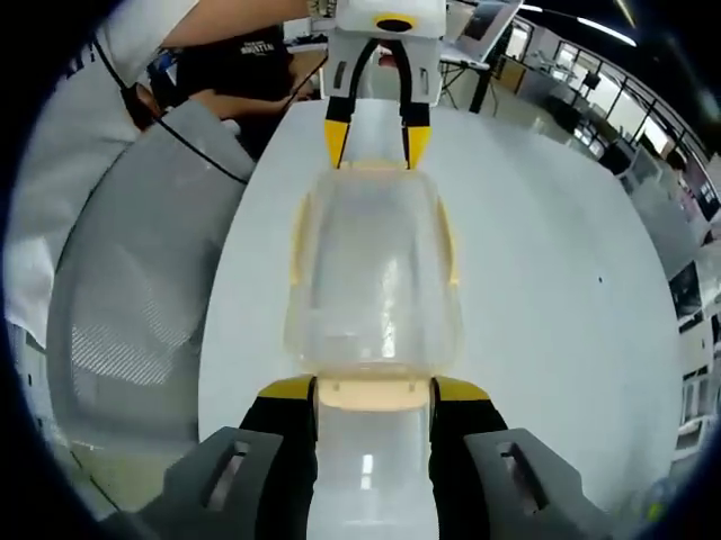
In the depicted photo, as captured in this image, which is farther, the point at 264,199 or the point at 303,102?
the point at 303,102

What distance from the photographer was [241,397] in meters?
0.188

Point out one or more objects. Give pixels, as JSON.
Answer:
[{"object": "grey mesh chair", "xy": [124, 293]}]

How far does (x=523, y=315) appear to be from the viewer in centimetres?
23.8

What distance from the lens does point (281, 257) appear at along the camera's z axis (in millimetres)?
259

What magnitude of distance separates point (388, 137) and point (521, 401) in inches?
17.56

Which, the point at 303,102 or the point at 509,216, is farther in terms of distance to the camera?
the point at 303,102

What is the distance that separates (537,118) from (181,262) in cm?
452.8

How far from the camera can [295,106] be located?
451 mm

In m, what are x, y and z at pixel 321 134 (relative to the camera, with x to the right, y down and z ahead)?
(-0.089, -0.258, 0.380)

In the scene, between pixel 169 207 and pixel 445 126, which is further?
pixel 445 126

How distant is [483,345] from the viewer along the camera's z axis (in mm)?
222

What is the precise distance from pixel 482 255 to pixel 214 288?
12.86 inches

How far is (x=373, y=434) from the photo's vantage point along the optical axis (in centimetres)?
18.1

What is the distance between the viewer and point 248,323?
22.3 cm

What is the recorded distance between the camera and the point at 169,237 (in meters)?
0.209

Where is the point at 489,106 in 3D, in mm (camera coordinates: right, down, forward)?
(1626, -2288, 2342)

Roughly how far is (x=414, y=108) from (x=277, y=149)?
29.5 cm
